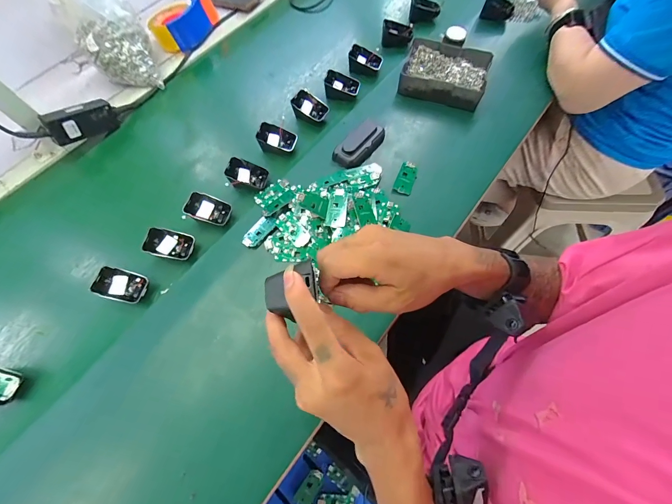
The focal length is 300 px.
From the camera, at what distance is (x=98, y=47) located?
59.8 centimetres

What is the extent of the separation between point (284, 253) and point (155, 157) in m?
0.45

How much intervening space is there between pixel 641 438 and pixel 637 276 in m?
0.16

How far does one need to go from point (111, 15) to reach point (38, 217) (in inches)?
15.85

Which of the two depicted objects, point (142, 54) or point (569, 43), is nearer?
point (569, 43)

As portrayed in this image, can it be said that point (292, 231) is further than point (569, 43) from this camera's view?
No

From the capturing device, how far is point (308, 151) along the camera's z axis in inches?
22.83

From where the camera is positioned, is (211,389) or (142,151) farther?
(142,151)

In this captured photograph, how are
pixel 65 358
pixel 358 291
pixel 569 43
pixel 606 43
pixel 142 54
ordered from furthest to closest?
pixel 142 54
pixel 569 43
pixel 606 43
pixel 65 358
pixel 358 291

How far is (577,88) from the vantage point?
0.58 meters

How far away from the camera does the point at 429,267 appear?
241 millimetres

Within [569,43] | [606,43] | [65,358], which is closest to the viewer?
[65,358]

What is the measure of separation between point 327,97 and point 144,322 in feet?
1.72

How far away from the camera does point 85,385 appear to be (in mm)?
418

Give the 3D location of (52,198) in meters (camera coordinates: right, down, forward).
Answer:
(-0.566, -0.107, 0.608)

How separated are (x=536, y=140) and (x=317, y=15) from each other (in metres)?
0.63

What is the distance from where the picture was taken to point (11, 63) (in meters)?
1.01

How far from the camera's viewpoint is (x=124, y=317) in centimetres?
46.4

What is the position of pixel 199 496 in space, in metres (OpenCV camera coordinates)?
(-0.166, 0.296, 0.368)

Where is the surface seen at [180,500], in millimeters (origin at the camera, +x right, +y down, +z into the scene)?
(-186, 297, 363)

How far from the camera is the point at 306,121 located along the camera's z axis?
60.1cm

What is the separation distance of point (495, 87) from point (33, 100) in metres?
1.01

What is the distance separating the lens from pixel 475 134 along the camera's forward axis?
1.941 ft
